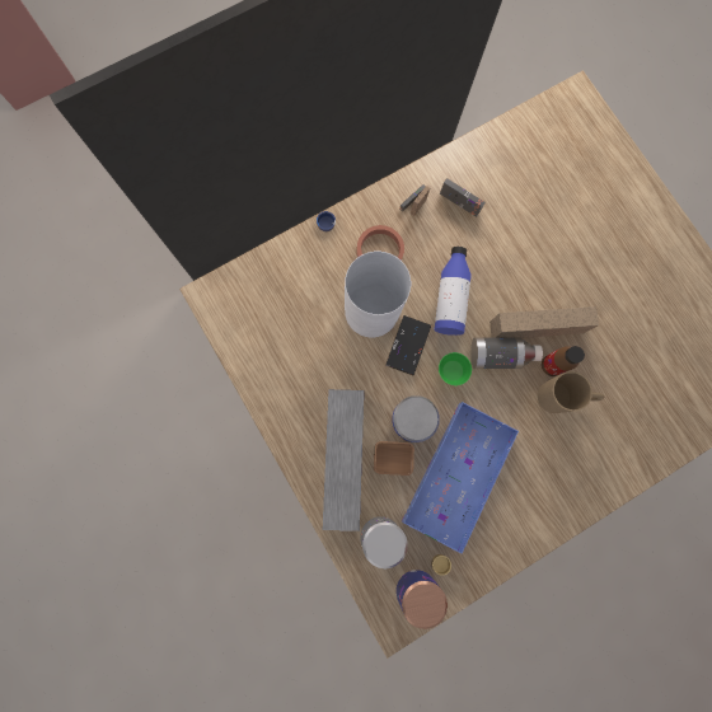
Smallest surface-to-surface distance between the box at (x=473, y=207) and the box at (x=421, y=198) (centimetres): 3
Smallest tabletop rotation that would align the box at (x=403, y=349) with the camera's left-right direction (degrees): 70
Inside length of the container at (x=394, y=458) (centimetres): 7
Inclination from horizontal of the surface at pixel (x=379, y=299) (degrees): 0
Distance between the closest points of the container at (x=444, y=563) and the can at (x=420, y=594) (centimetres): 1
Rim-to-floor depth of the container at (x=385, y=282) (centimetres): 18
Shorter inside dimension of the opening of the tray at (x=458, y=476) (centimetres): 11
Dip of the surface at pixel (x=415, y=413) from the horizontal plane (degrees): 0
